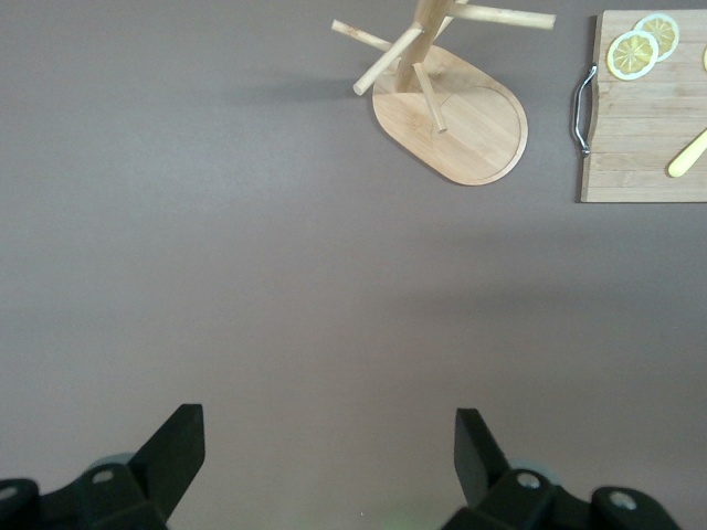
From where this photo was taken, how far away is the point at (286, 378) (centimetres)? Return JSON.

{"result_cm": 64.0}

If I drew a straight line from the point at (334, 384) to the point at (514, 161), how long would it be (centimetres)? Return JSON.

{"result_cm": 40.8}

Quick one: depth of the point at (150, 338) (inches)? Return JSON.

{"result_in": 24.8}

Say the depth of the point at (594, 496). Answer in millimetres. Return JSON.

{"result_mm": 99}

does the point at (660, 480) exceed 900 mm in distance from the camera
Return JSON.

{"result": false}

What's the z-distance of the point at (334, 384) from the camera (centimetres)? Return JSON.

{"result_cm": 64.1}

